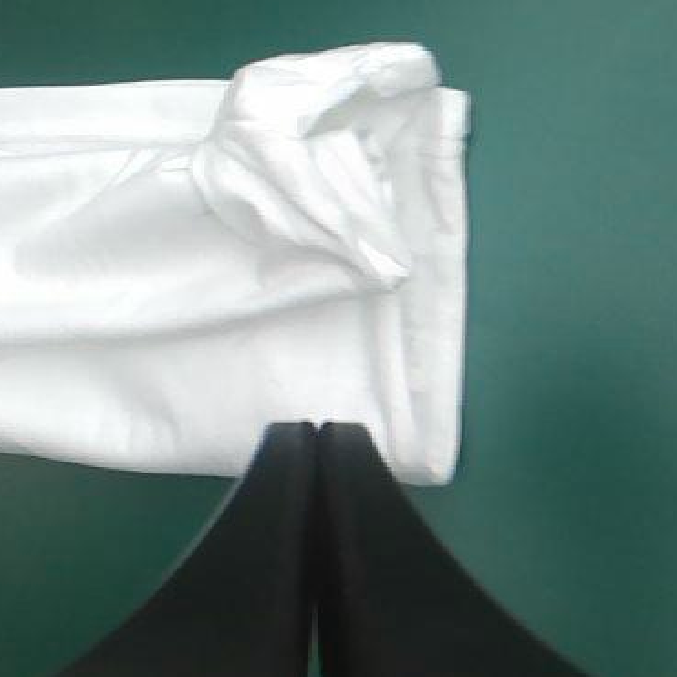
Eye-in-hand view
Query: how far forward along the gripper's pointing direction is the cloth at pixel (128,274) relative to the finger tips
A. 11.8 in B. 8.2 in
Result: B
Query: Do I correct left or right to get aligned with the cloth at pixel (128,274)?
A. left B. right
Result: A
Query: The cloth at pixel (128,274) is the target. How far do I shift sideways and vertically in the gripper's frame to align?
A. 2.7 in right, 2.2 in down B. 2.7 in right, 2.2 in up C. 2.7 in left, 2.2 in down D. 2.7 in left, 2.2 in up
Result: C
